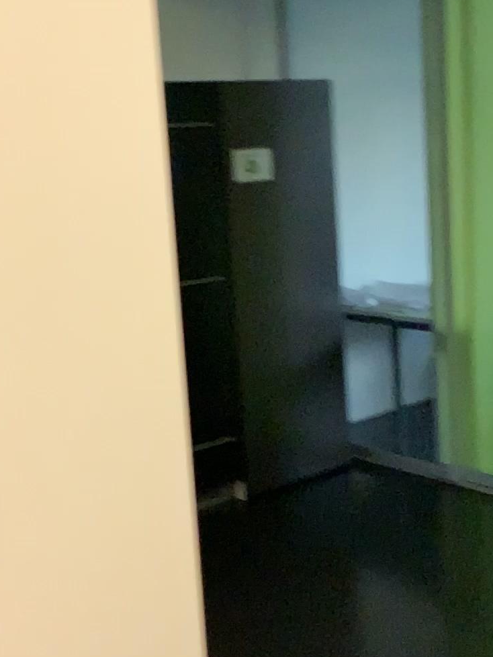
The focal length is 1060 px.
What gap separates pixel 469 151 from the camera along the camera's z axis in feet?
15.1

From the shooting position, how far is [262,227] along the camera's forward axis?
15.4 feet

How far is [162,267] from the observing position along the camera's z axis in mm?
1141

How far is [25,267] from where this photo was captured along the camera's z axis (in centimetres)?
99

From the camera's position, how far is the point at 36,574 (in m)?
1.02

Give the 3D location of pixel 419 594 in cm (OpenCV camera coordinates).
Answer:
(62, 95, 380)

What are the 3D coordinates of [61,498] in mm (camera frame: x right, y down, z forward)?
(-180, 165, 1043)

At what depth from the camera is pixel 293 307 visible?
483cm

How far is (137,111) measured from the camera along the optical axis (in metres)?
1.10

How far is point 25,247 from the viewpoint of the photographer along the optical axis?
99cm

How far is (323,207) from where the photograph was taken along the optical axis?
4921mm
